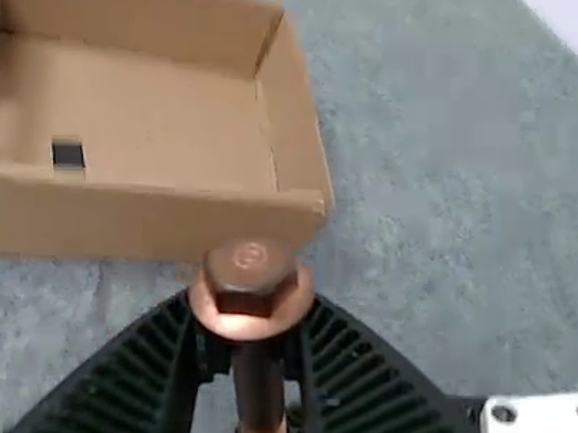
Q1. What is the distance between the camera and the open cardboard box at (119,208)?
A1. 0.310 metres

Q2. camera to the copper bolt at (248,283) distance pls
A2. 0.110 metres

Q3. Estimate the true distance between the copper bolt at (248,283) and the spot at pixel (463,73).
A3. 0.518 metres

